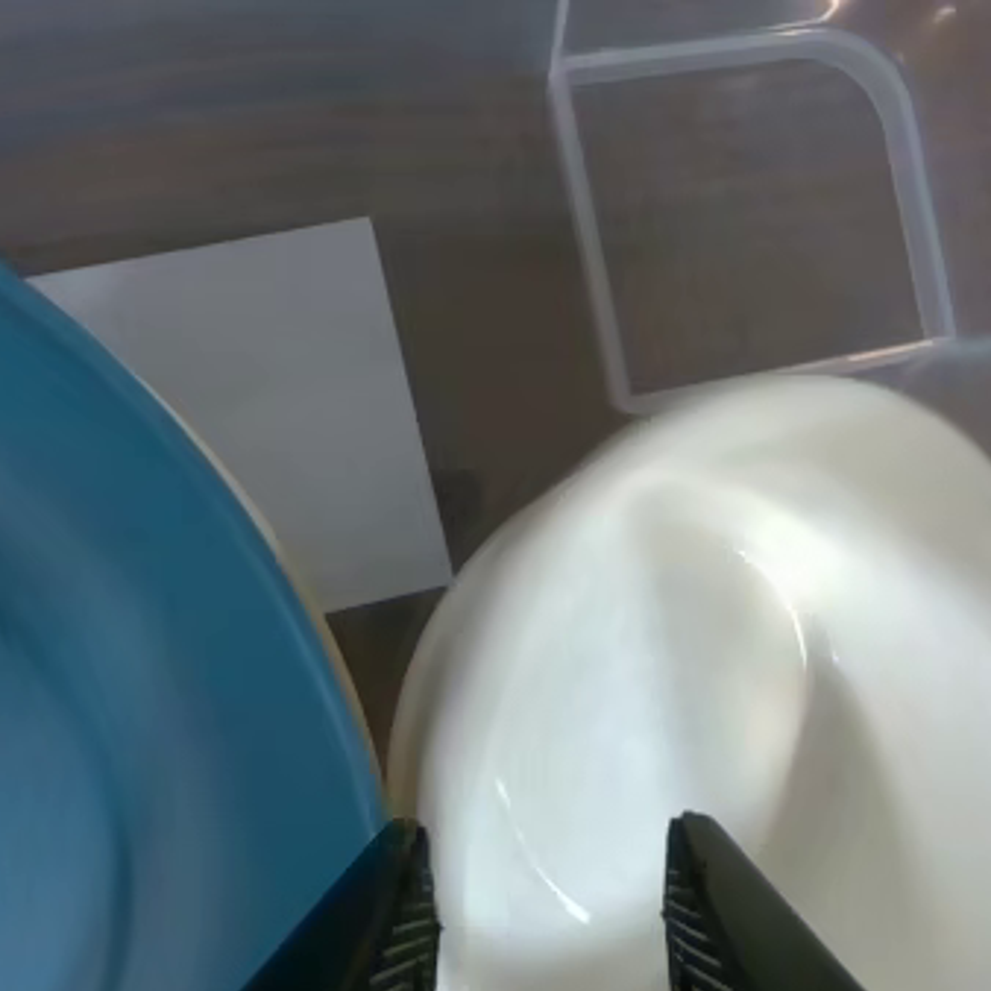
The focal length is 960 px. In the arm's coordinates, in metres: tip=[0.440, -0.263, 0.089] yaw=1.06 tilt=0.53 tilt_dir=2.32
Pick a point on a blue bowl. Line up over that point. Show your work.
Blue bowl: pixel (1, 790)
Where the gripper would land: (469, 720)
Offset right in the image ~ -0.076 m
Offset up in the image ~ -0.006 m
Image right, in the arm's axes = (cos(yaw), sin(yaw)) = (cos(1.06), sin(1.06)) = (0.489, 0.872)
Image up, in the arm's axes = (-sin(yaw), cos(yaw)) = (-0.872, 0.489)
Move = offset right * image right + offset up * image up = -0.076 * (0.489, 0.872) + (-0.006) * (-0.872, 0.489) = (-0.032, -0.069) m
New position = tip + move = (0.440, -0.263) + (-0.032, -0.069) = (0.408, -0.332) m
Distance to move = sqrt((-0.032)**2 + (-0.069)**2) = 0.076 m
Already lined up (within 0.02 m)? 0.076 >= 0.02, so no
